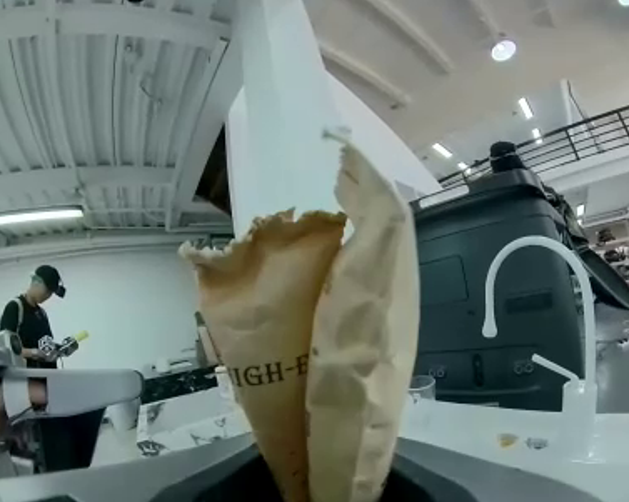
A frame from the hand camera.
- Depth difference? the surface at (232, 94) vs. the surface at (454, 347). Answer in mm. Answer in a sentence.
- From the viewpoint, the surface at (232, 94) is farther than the surface at (454, 347) by approximately 1079 mm.
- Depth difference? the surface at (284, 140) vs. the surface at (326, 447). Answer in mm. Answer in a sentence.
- From the viewpoint, the surface at (284, 140) is farther than the surface at (326, 447) by approximately 635 mm.
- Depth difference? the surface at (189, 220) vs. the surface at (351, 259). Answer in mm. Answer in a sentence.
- From the viewpoint, the surface at (189, 220) is farther than the surface at (351, 259) by approximately 3358 mm.
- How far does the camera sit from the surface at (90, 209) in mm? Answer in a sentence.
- Seen from the camera, the surface at (90, 209) lies at a depth of 2751 mm.
